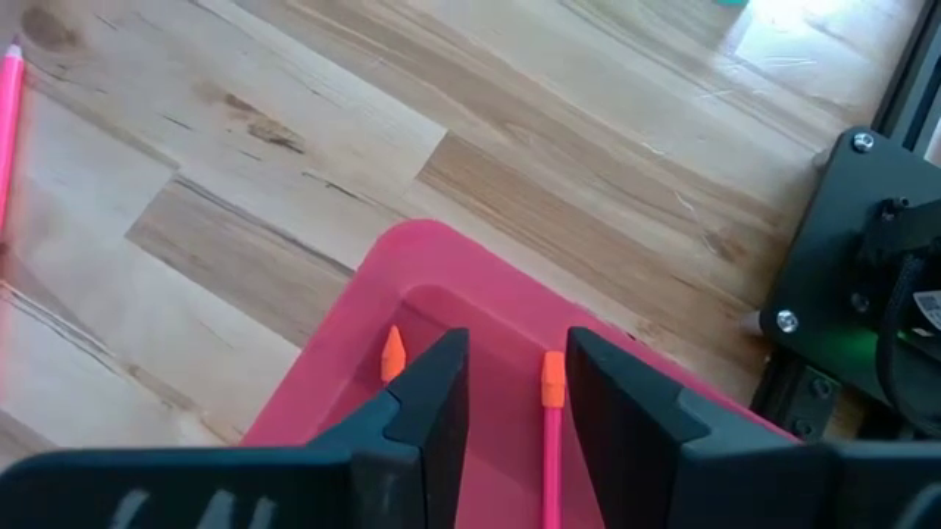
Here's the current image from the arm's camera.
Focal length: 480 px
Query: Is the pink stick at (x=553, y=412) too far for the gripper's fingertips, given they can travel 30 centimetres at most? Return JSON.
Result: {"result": false}
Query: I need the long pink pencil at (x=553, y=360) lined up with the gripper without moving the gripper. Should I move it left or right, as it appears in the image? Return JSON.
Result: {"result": "left"}
